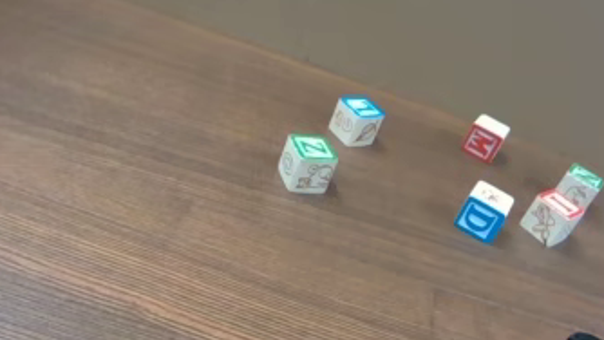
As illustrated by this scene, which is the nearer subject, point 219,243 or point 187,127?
point 219,243

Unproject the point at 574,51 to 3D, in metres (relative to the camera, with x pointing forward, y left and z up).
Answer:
(0.579, -0.266, 0.116)

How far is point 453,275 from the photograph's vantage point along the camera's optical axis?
402 millimetres

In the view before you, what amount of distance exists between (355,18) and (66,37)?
0.279 metres

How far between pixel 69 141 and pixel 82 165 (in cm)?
2.7

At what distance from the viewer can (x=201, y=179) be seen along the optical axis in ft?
1.331

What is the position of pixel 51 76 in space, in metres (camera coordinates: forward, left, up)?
(0.456, 0.198, 0.074)

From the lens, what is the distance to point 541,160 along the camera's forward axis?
60.3 centimetres

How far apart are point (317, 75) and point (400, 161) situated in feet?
0.505

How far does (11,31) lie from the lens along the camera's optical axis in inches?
19.55

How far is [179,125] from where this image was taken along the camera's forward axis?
45.1 cm

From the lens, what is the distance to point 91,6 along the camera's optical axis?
0.587 meters

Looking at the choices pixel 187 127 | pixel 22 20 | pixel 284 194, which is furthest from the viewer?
pixel 22 20

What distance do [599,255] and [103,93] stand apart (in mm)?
418

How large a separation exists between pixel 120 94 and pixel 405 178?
9.51 inches

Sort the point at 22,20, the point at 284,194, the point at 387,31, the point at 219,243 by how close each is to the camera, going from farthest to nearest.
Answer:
the point at 387,31
the point at 22,20
the point at 284,194
the point at 219,243

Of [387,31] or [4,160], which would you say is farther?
[387,31]

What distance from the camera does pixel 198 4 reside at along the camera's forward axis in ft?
2.011

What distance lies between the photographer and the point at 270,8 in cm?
60.2

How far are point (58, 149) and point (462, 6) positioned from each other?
0.396 m

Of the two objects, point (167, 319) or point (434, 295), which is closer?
point (167, 319)

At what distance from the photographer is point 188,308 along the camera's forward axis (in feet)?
1.018

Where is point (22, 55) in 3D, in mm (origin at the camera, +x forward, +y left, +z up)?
(469, 228, 94)
